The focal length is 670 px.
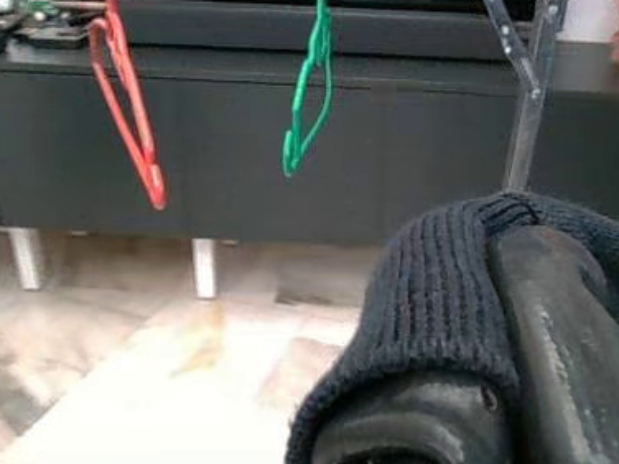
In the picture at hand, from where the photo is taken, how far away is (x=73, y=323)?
142.7cm

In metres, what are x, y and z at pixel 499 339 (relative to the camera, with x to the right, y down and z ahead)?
(0.019, 0.011, 0.064)

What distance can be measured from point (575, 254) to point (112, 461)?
3.785 ft

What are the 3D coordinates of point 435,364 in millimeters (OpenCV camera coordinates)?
(12, 13, 64)

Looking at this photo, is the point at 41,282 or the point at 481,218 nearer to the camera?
the point at 481,218

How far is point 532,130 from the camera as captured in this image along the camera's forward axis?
0.69 metres

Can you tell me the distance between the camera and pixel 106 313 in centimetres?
145.9

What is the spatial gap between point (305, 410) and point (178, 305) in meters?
1.44

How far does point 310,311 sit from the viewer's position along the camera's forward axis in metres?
1.46

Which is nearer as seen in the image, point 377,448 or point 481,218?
point 377,448

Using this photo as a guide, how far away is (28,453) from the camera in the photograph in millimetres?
1134

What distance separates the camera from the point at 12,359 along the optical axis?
1.33 metres

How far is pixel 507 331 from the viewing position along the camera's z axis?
0.07 meters

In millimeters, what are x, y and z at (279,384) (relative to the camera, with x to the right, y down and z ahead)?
(-55, 283, 1262)

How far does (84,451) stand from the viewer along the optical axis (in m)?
1.13

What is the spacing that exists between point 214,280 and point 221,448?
43.8cm

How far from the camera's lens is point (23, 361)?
1.33 meters

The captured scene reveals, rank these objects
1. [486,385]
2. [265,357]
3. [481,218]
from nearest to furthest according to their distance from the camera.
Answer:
1. [486,385]
2. [481,218]
3. [265,357]

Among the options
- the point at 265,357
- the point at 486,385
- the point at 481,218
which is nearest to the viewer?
the point at 486,385

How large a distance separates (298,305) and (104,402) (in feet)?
1.45

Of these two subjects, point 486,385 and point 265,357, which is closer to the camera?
point 486,385
